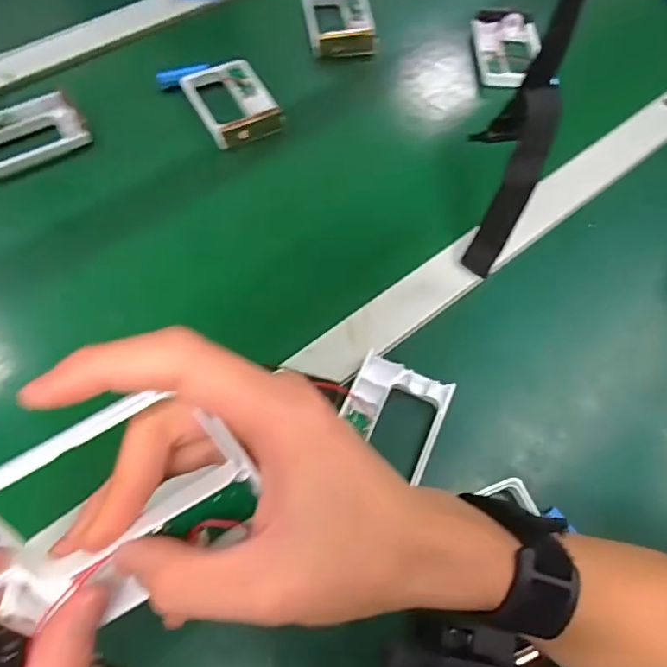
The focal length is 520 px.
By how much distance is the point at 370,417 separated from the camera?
360 mm

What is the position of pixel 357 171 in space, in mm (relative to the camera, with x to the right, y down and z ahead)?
(22, -153, 494)

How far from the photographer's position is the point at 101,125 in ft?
1.62

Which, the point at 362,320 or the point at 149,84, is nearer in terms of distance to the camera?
the point at 362,320

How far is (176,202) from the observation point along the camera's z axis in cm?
49.4

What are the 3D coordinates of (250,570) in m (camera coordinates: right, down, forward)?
(-0.024, 0.070, 0.149)

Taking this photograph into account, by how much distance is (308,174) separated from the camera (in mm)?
496

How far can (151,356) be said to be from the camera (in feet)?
0.45

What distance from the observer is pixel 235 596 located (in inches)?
5.80

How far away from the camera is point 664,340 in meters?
0.42

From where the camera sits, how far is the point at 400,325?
16.21 inches

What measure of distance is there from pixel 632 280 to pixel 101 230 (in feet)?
1.57

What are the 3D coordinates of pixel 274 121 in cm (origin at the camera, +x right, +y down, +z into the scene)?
(-5.6, -20.1, 49.6)

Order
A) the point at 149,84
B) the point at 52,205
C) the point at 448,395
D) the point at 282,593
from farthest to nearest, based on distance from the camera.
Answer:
the point at 149,84 → the point at 52,205 → the point at 448,395 → the point at 282,593

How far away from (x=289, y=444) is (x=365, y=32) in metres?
0.56

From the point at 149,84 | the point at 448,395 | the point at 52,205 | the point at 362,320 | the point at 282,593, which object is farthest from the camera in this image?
the point at 149,84

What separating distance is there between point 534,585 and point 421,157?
0.39 m

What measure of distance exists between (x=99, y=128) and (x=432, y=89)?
0.33 meters

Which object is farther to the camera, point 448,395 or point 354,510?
point 448,395

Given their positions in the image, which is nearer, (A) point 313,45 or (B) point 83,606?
(B) point 83,606

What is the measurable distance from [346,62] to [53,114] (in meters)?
0.30

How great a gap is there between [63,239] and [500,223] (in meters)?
0.38

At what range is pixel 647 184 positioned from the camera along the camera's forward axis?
1.582 ft
